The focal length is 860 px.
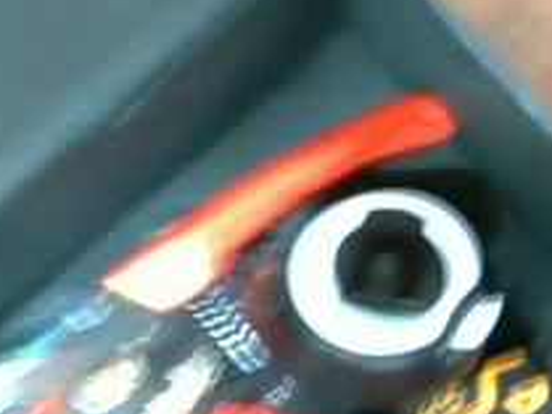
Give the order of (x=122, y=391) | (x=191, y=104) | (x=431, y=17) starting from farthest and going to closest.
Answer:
(x=122, y=391)
(x=191, y=104)
(x=431, y=17)

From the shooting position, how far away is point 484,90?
0.660 feet

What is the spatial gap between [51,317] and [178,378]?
0.044 meters

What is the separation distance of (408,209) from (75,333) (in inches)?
4.18

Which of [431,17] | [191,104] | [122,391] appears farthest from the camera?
[122,391]

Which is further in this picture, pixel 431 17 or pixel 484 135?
pixel 484 135

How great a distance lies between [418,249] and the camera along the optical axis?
8.82 inches

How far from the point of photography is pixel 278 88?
0.268 metres

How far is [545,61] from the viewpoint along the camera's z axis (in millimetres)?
269

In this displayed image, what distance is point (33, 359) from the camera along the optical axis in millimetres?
255

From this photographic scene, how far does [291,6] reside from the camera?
0.724 feet

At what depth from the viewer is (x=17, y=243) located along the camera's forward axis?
0.218m

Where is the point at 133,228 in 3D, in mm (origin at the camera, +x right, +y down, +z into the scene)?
(-45, 7, 264)

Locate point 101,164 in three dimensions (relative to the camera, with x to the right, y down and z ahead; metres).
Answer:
(-0.045, -0.011, 0.217)

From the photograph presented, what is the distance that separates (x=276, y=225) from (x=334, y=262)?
2.5 cm

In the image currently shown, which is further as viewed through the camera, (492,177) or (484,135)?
(492,177)

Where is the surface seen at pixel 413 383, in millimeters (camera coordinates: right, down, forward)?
(36, 47, 232)

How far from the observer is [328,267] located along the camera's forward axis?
0.742 ft

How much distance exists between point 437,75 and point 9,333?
0.480ft

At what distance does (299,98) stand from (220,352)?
0.082 metres

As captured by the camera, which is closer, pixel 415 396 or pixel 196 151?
pixel 415 396

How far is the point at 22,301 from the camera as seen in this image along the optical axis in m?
0.255

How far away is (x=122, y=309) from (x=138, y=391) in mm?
25
